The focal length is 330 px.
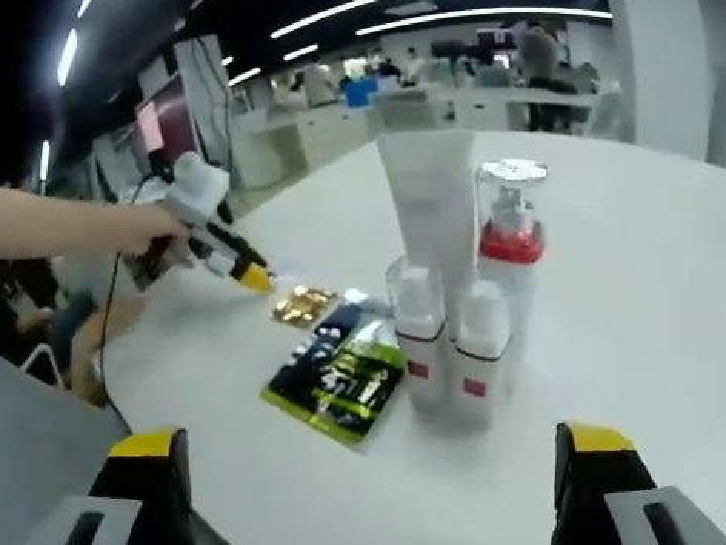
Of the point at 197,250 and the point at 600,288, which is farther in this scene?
the point at 197,250

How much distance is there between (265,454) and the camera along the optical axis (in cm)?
22.7

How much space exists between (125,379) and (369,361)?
0.34 m

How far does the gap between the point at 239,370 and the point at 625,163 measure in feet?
2.92

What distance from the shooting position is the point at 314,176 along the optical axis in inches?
34.74

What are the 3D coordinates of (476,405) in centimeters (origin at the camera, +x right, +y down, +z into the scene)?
(7.4, 8.7, 19.3)

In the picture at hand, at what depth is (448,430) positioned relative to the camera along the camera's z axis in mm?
215

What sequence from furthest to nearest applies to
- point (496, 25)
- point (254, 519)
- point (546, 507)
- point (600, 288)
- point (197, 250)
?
point (496, 25) → point (197, 250) → point (600, 288) → point (254, 519) → point (546, 507)

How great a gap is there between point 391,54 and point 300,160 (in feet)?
9.11

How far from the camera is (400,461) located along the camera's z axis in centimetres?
20.3

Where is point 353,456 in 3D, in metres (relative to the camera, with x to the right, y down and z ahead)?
(-0.008, 0.135, 0.214)

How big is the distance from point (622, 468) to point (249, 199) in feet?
11.78

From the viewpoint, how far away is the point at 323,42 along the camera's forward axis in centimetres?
423.3

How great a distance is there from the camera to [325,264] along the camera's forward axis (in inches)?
18.04

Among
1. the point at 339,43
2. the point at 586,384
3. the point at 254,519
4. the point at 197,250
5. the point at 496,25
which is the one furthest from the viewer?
the point at 339,43

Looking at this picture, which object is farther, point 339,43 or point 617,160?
point 339,43

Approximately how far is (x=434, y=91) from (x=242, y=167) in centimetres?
231.8

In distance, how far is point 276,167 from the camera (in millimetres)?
3328

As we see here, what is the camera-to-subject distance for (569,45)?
3126 mm

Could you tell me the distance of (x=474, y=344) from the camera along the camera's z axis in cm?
16.5

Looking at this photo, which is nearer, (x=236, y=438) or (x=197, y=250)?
(x=236, y=438)

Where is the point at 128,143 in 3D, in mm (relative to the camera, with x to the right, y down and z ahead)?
(-3551, -1989, 3727)

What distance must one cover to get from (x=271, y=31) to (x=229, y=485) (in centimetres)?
564.5
